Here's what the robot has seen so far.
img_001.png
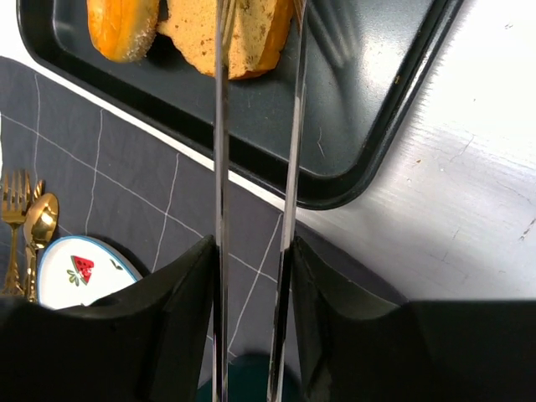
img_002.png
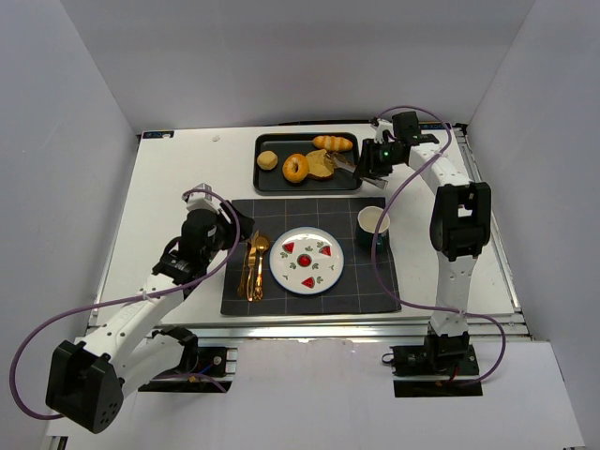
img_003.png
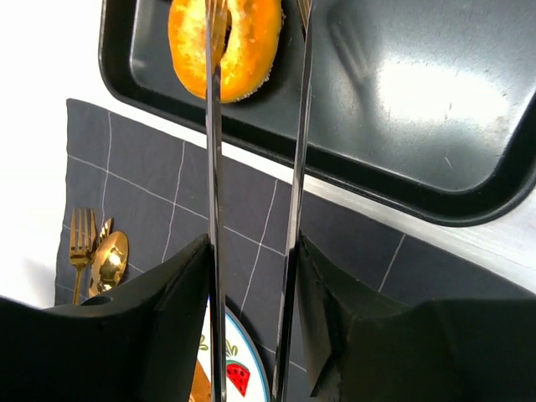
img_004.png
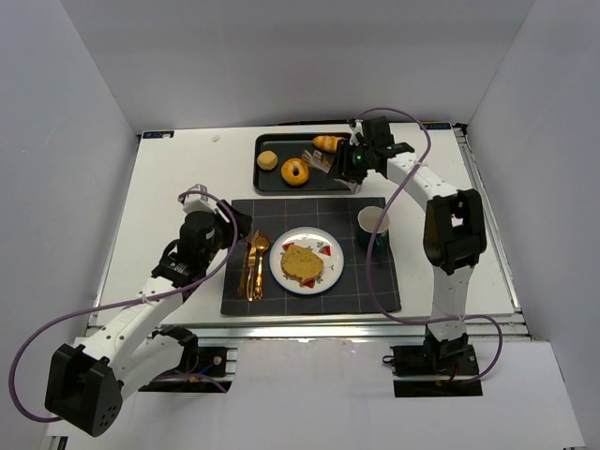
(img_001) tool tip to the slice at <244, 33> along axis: 11.7 cm
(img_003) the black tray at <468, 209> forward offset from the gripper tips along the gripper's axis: 3.4 cm
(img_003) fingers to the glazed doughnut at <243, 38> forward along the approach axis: 13.3 cm
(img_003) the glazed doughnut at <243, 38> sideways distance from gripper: 1.1 cm left
